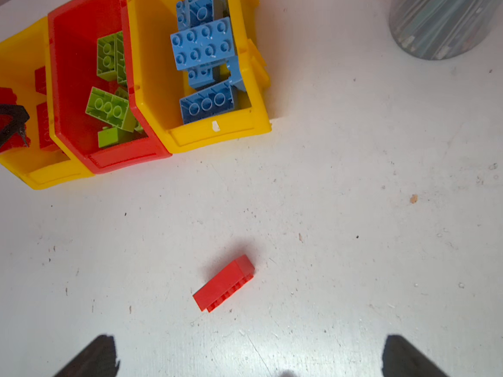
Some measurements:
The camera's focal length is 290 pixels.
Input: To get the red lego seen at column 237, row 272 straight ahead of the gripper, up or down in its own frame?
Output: down
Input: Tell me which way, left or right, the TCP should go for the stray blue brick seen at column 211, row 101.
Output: left
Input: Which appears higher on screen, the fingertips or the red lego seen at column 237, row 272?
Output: the red lego seen at column 237, row 272
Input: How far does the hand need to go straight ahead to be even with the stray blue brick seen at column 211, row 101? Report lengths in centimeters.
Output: ~26 cm
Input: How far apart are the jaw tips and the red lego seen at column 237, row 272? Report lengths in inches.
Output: ~8 in
